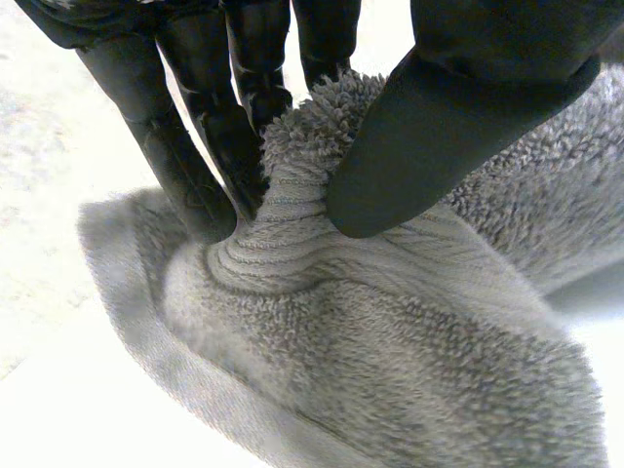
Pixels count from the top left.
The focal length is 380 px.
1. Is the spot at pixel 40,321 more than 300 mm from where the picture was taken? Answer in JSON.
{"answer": true}
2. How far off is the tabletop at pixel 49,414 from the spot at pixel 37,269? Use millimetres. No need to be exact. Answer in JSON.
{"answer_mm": 230}
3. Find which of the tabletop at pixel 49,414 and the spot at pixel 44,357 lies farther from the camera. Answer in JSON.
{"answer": "spot at pixel 44,357"}
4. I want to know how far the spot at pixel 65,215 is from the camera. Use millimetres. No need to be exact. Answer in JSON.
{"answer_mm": 583}
